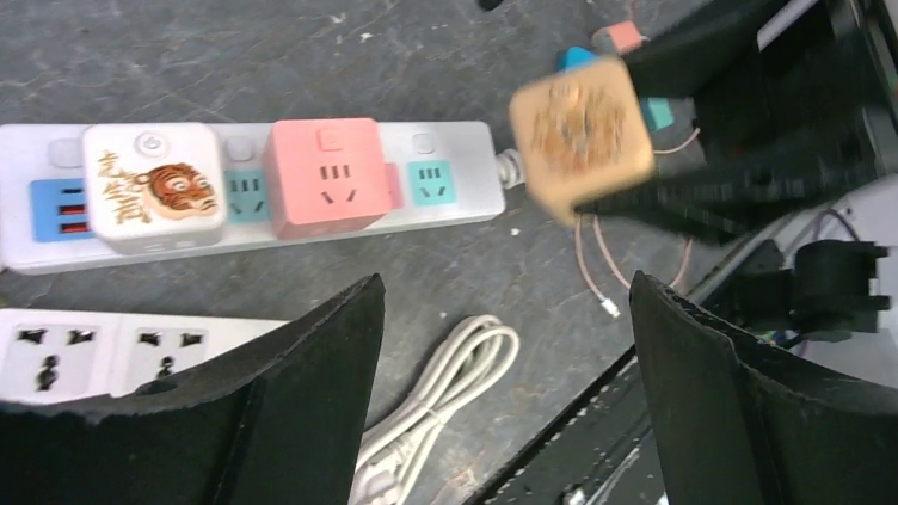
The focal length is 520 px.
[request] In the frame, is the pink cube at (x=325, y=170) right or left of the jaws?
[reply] left
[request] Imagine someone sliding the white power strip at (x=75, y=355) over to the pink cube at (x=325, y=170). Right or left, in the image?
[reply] right
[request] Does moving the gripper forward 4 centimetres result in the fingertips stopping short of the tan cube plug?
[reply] yes
